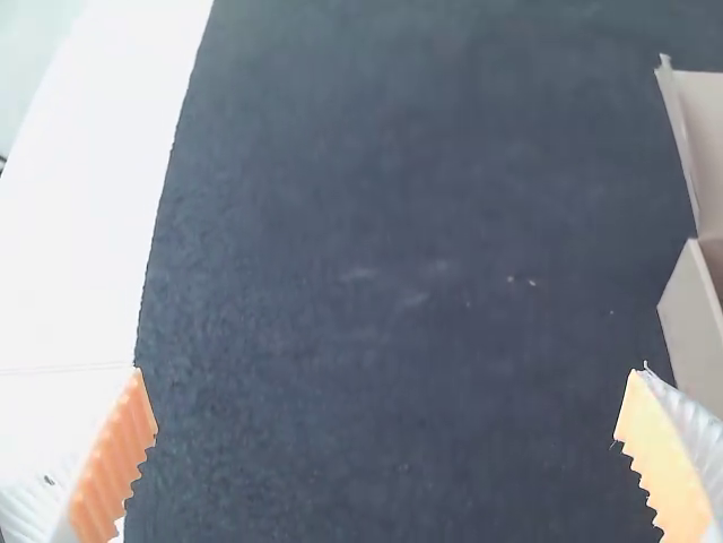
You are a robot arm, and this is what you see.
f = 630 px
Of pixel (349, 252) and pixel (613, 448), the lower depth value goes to pixel (613, 448).
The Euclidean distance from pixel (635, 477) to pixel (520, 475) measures 7.8 cm.
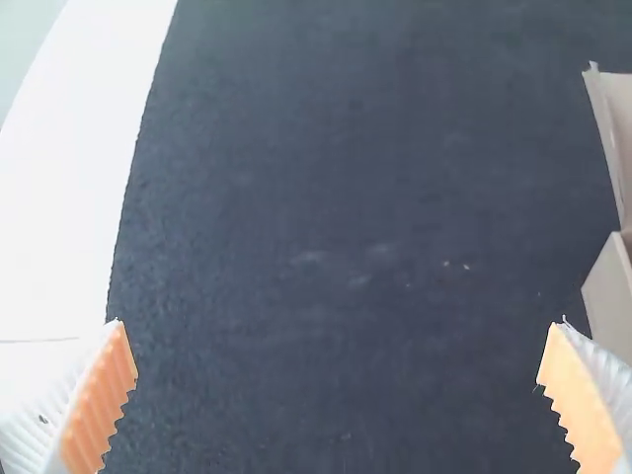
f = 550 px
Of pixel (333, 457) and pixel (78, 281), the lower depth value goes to pixel (333, 457).
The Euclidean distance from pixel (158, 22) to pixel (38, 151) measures 25.4 cm.
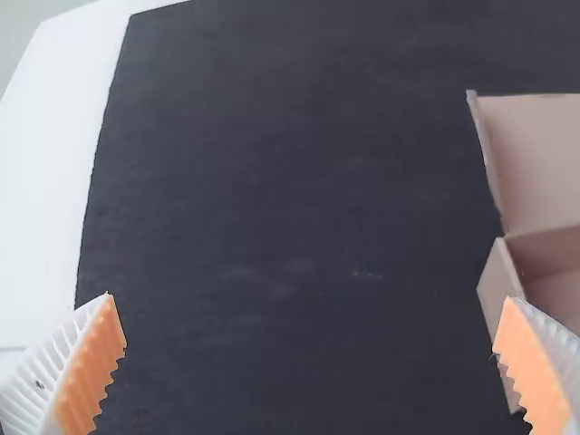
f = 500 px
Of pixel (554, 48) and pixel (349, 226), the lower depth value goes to pixel (349, 226).
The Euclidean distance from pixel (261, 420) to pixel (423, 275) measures 19.9 cm.
